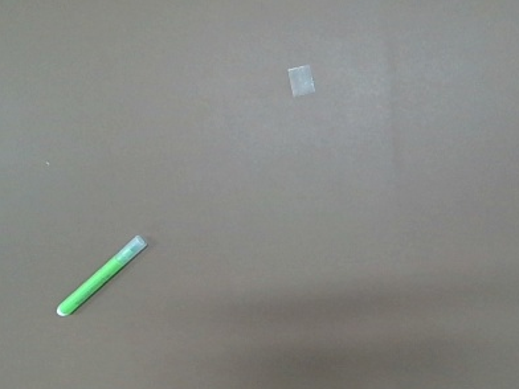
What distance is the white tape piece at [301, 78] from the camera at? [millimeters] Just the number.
545
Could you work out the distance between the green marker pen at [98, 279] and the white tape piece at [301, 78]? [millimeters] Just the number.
320
